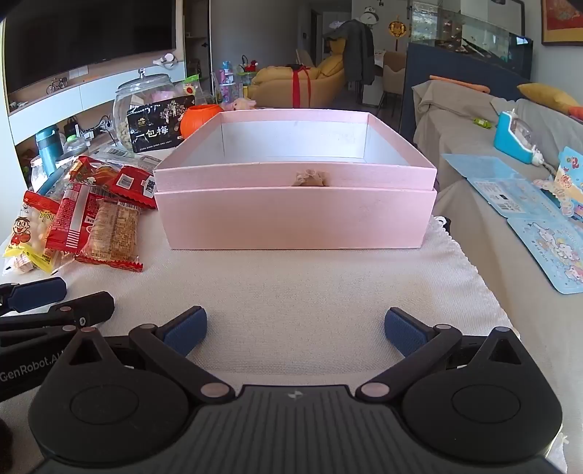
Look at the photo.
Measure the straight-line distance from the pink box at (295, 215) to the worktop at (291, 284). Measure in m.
0.045 meters
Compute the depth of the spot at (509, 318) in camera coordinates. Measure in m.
0.261 meters
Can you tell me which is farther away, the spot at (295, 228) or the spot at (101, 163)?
the spot at (101, 163)
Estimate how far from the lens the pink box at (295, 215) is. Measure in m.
0.180 meters
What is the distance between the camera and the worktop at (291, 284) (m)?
0.171 meters
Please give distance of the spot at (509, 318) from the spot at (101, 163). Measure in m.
0.544 meters
